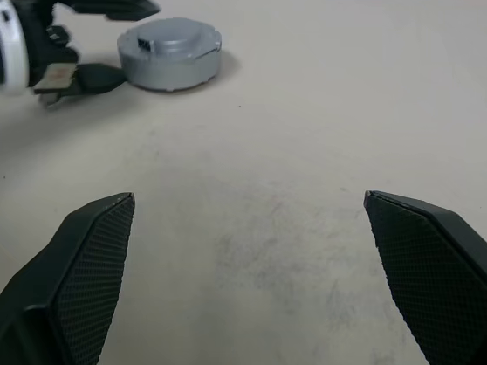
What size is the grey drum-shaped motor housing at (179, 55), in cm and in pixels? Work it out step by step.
Real size: about 8.5 cm
Opposite edges: (120, 55), (220, 55)
Size in pixels = 220 - 120 = 100 px
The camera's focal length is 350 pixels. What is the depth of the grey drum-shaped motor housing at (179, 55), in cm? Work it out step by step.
Depth = focal length * real size / size in pixels = 350 * 8.5 / 100 = 29.8 cm
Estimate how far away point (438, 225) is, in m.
0.073
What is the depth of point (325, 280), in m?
0.173
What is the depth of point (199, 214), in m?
0.205
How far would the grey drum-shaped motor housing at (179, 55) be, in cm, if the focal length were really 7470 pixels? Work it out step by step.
Depth = focal length * real size / size in pixels = 7470 * 8.5 / 100 = 635.0 cm
